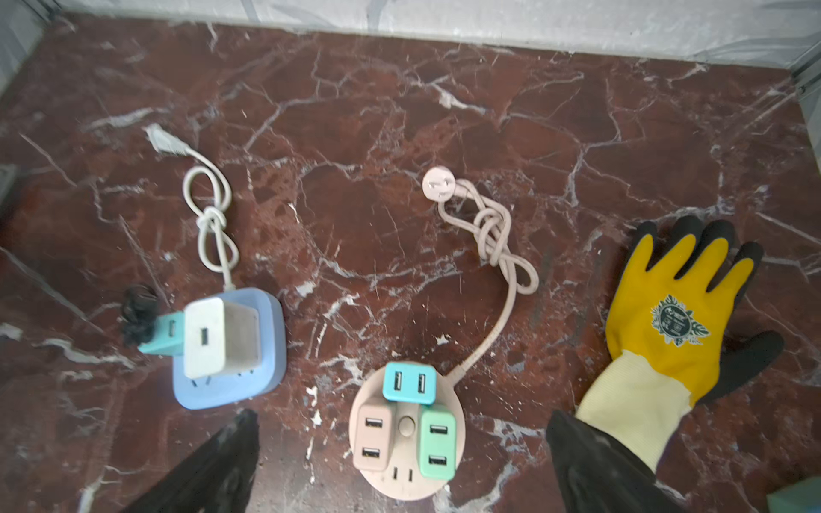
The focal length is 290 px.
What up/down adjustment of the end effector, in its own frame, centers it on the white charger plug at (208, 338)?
Move 6.5 cm down.
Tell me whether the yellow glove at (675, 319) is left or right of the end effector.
Should be right.
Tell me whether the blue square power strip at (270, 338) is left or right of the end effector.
Should be left.
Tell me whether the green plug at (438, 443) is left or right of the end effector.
Should be right.
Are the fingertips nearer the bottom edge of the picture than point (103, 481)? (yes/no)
No.
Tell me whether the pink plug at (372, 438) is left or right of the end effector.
Should be left.
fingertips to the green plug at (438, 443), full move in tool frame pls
It's 2.6 cm right, 11.6 cm down and 6.8 cm forward in the gripper's frame.
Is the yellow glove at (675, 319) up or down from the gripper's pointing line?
You'd move down.
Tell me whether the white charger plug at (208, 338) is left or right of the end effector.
Should be left.
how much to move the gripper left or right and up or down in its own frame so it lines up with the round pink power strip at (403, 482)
It's 0.1 cm right and 17.4 cm down.
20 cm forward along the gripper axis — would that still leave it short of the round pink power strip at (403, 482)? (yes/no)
no
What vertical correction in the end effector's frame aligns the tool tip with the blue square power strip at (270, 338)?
Shift 10.2 cm down.
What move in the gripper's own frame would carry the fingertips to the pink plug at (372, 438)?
Measured from the fingertips in the gripper's frame, the pink plug at (372, 438) lies 2.2 cm left, 11.5 cm down and 7.0 cm forward.
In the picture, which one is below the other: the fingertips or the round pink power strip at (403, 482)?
The round pink power strip at (403, 482) appears below the fingertips in the picture.
